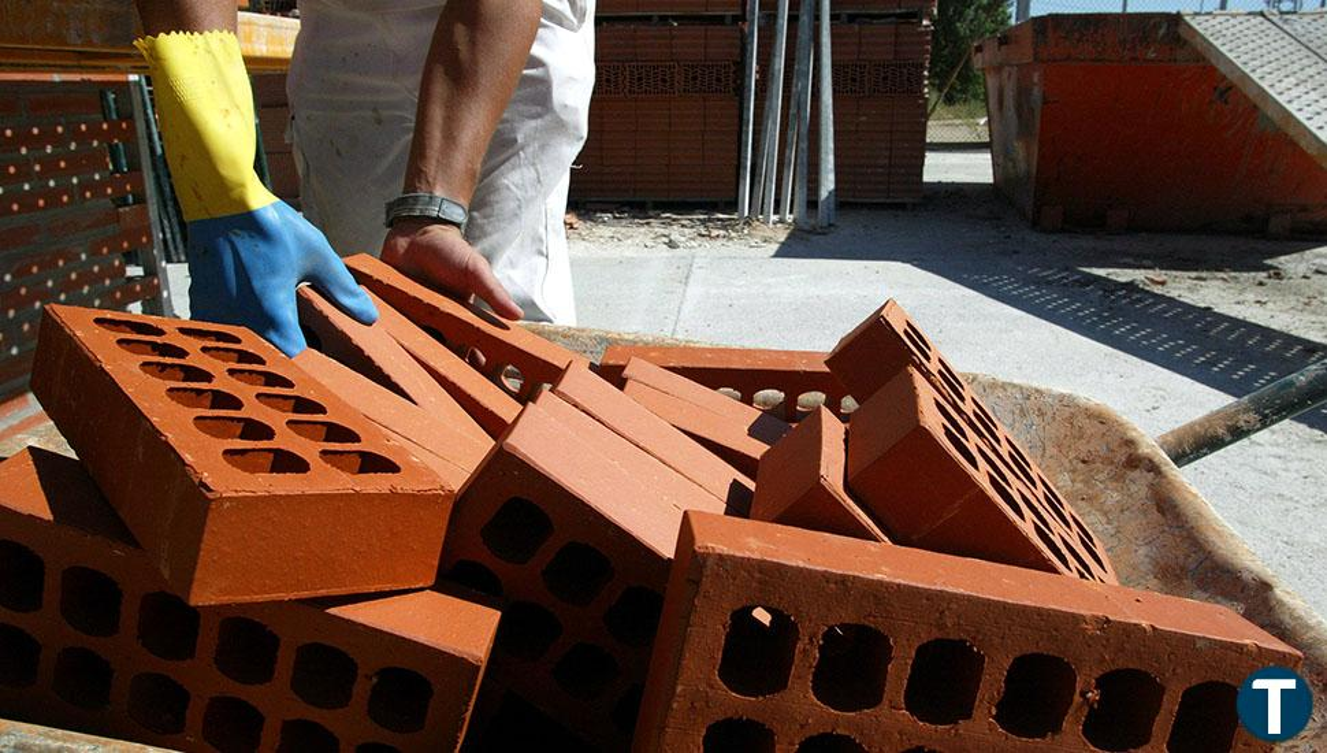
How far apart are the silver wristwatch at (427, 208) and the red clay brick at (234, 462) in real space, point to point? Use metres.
Straight line: 0.439 metres.
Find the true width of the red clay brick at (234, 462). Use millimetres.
Somewhere near 124 millimetres.
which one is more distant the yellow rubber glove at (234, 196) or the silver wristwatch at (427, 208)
The silver wristwatch is further.
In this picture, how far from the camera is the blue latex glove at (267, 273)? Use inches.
36.1 inches, roughly.
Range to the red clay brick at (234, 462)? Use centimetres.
Maybe 70.3 centimetres.
